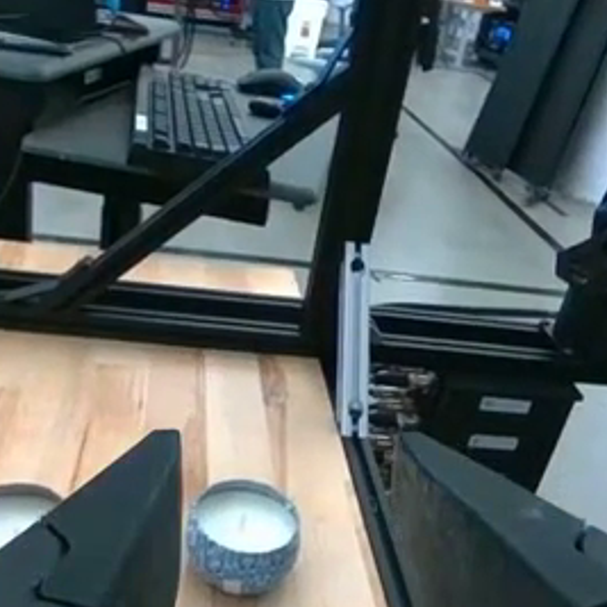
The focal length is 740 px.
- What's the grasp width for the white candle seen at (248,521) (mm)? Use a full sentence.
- Width-wise, the white candle seen at (248,521) comes in at 52 millimetres.
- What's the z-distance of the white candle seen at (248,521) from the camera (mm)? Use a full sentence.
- From the lens, the white candle seen at (248,521) is about 397 millimetres away.
